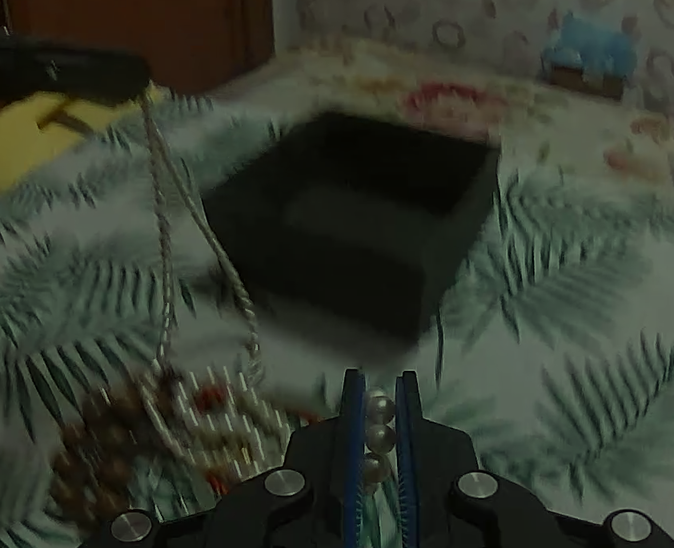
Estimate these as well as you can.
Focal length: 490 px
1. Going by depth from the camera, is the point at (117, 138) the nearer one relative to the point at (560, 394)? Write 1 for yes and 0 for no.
0
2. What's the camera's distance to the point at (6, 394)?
about 22.6 cm
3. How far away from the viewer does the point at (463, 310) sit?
about 25.9 cm
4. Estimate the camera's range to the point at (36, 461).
about 19.7 cm
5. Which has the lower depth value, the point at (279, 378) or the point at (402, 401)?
the point at (402, 401)
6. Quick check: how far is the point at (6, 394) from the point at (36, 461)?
about 5.3 cm
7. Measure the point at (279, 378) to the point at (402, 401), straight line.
about 13.2 cm
